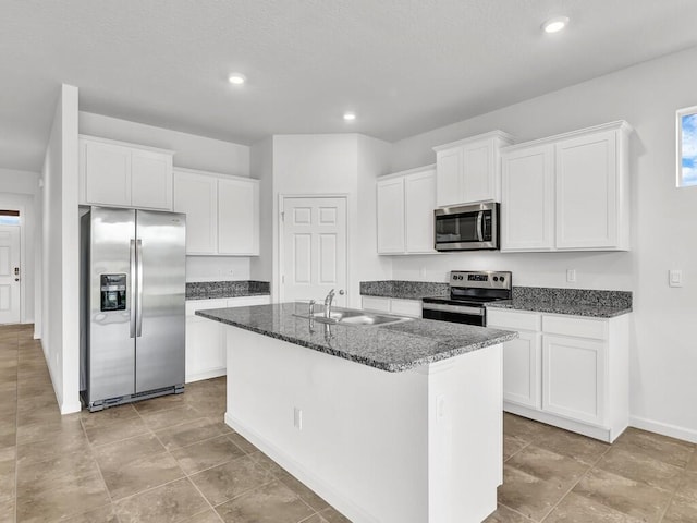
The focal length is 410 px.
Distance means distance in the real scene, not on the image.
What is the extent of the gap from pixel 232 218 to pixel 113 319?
177 cm

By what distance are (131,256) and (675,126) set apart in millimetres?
4558

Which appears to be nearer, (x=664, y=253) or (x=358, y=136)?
(x=664, y=253)

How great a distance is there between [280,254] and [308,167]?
1093mm

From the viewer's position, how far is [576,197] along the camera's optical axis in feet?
10.6

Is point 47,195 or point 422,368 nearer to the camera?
point 422,368

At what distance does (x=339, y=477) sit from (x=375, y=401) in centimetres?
55

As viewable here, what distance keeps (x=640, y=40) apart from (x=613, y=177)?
3.02 ft

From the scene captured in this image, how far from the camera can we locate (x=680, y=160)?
303 cm

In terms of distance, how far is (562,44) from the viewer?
9.32ft

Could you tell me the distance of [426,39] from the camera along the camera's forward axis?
2809mm

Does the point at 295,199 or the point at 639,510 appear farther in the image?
the point at 295,199

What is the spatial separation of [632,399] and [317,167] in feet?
12.5

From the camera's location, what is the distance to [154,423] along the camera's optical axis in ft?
10.9

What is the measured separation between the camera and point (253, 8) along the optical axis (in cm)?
244

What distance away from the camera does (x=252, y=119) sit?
4.35m

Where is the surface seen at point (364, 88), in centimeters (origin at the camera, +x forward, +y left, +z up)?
(361, -14, 152)

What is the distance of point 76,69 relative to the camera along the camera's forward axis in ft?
10.5

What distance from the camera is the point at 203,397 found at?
3.93 metres

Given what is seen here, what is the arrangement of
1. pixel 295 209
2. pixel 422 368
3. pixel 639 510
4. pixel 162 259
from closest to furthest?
1. pixel 422 368
2. pixel 639 510
3. pixel 162 259
4. pixel 295 209

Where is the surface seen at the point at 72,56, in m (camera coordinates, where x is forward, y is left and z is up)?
(2.98, 2.01, 1.50)

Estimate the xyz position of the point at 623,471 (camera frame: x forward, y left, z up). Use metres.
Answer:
(2.54, -1.71, -1.30)

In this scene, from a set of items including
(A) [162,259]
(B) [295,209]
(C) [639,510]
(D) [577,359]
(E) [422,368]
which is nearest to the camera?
(E) [422,368]
